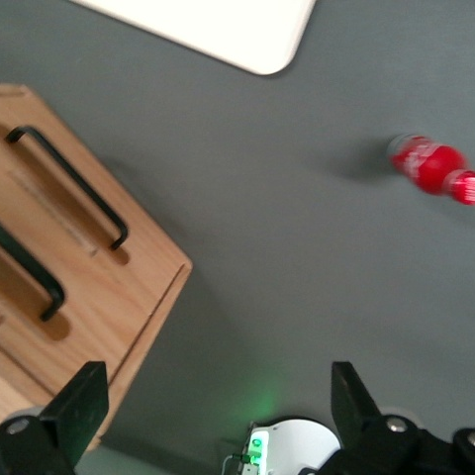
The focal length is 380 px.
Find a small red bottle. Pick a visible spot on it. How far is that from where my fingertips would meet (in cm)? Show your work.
Where the fingertips would meet: pixel (215, 368), depth ≈ 15.5 cm
Small red bottle: pixel (433, 165), depth ≈ 37.4 cm
Ahead = object depth - fingertip depth = 37.4 - 15.5 = 21.9 cm
Right of the fingertips ≈ 20.2 cm
Down from the fingertips ≈ -12.5 cm
Distance = √(ahead² + right² + down²) = √(21.9² + 20.2² + (-12.5)²) = 32.3 cm
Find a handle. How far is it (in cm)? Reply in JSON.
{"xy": [15, 134], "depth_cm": 40.8}
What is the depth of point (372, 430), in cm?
9.5
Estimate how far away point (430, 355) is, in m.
0.610
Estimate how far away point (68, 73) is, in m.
0.507
